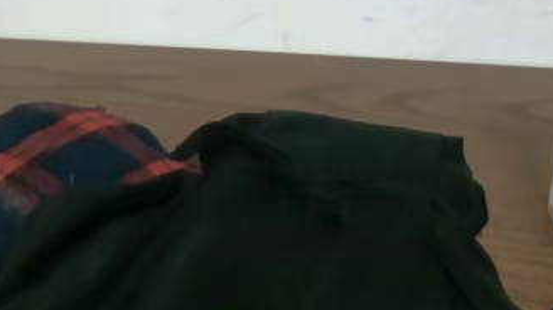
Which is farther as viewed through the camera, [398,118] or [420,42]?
[420,42]

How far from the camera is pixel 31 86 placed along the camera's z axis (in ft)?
1.74

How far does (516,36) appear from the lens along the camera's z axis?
57.4 cm

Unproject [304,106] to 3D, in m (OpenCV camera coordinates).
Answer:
(0.025, -0.045, 0.509)

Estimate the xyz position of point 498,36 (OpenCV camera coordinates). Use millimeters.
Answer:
(233, -125, 576)

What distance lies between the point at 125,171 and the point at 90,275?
91 millimetres

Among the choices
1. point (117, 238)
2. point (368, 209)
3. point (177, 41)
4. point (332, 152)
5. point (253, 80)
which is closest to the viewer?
point (117, 238)

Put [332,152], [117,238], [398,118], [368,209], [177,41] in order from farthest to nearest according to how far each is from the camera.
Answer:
[177,41], [398,118], [332,152], [368,209], [117,238]

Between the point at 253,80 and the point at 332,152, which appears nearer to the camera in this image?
the point at 332,152

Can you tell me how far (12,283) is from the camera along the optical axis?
25.4 cm

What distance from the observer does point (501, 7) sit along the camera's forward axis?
558mm

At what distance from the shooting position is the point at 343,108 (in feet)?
1.67

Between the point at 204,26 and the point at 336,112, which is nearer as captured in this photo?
the point at 336,112

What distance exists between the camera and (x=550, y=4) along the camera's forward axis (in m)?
0.55

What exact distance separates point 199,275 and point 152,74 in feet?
1.09

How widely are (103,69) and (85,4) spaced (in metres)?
0.09

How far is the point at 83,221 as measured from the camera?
10.80 inches

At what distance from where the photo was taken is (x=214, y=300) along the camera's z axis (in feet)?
0.85

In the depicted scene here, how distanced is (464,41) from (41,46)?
0.47 metres

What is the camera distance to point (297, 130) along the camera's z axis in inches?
15.28

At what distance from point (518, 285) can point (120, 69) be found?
424mm

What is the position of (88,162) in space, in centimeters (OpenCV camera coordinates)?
(-11.5, 0.5, 33.3)

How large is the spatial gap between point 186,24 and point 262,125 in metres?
0.27
